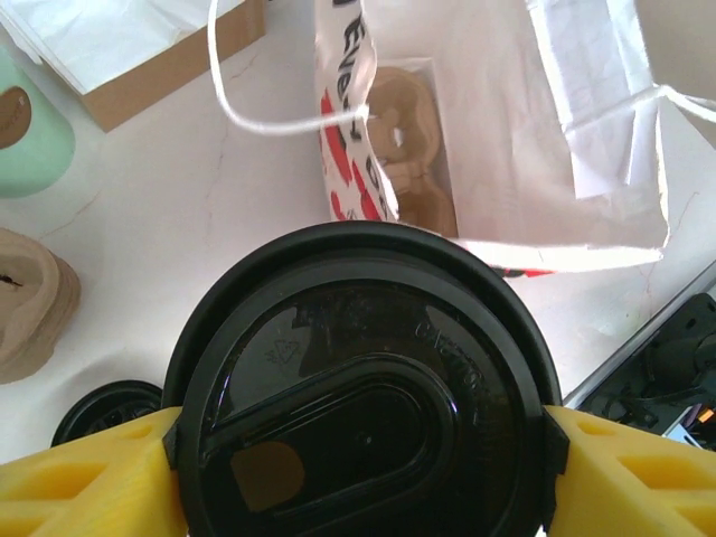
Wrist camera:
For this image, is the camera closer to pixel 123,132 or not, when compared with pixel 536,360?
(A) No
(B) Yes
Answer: (A)
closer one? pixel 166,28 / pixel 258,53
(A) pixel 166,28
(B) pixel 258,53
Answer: (A)
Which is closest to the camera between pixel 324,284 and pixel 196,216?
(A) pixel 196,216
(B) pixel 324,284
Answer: (B)
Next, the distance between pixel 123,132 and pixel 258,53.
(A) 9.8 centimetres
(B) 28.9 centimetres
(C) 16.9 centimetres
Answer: (C)
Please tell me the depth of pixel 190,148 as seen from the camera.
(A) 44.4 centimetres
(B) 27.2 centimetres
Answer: (A)
